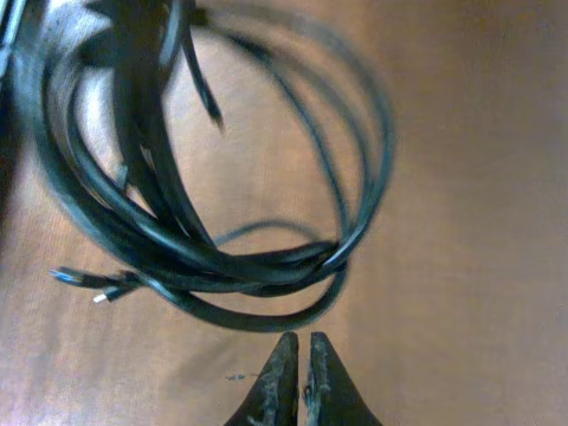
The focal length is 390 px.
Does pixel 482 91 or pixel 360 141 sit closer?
pixel 360 141

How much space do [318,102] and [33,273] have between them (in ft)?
0.98

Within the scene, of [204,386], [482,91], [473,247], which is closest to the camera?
[204,386]

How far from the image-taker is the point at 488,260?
0.39 m

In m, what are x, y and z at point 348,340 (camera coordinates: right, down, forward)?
(0.059, 0.116, 0.349)

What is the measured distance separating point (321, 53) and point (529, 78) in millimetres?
267

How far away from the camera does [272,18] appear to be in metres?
0.41

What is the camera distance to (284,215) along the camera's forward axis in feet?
1.20

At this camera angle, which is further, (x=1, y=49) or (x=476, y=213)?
(x=476, y=213)

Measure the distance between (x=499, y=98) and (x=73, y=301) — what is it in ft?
1.60

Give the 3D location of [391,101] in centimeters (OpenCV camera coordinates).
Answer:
(11.7, -12.2, 41.2)

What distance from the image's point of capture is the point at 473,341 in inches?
14.52

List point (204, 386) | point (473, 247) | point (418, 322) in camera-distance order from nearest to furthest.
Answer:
point (204, 386) < point (418, 322) < point (473, 247)

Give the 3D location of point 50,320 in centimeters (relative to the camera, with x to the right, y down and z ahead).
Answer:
(-18.5, 8.5, 31.5)

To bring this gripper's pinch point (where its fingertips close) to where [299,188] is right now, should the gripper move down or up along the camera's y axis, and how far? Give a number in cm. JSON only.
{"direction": "up", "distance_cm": 5.8}

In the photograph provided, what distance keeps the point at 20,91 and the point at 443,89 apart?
1.371 ft

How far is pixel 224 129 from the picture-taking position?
0.37 meters

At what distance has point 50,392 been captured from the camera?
30.4 centimetres

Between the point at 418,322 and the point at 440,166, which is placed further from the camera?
the point at 440,166

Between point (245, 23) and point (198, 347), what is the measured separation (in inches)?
12.68

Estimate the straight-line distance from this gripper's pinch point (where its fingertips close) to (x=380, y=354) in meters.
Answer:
0.29

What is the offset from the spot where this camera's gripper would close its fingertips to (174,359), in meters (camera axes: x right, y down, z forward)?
(-0.095, 0.086, 0.228)

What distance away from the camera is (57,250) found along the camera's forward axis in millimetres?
327

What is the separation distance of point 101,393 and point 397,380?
9.90 inches

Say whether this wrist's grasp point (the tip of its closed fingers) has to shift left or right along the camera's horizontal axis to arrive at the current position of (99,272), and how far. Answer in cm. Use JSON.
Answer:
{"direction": "left", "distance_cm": 15.8}

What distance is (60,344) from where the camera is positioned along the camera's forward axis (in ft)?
1.02

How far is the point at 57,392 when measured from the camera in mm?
305
